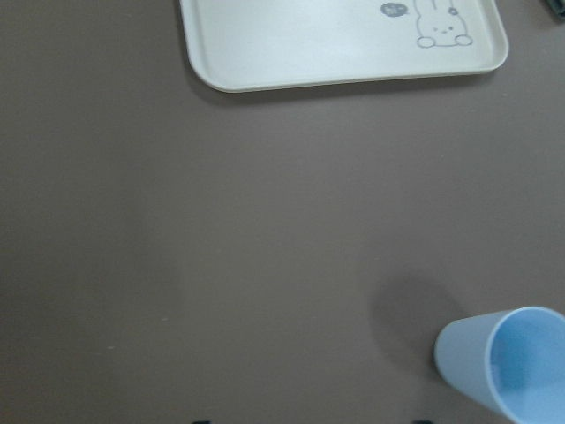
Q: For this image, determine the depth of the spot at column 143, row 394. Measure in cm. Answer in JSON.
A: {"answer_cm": 29.3}
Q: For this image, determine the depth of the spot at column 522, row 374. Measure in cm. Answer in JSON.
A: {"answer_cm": 30.6}
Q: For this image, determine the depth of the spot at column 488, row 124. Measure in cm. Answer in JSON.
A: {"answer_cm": 38.9}
